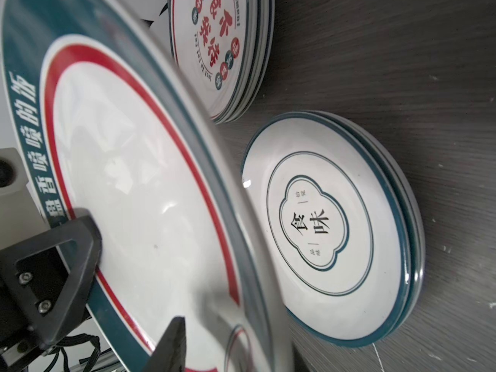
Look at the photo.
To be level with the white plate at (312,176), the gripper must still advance twelve centimetres.
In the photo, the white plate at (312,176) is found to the right of the gripper.
